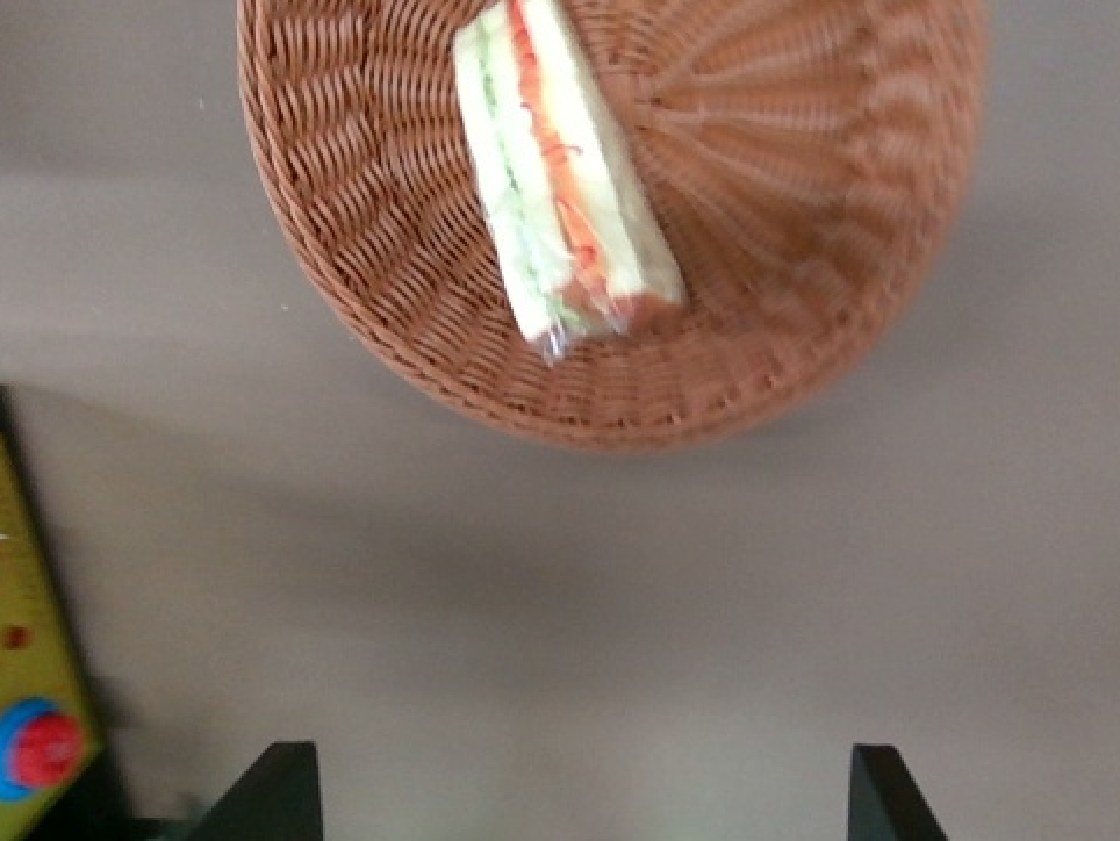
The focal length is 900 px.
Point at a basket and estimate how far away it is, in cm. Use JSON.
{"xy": [842, 180], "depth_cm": 40.1}
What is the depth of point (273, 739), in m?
0.598
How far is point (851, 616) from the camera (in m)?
0.515
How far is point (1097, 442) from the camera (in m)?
0.455
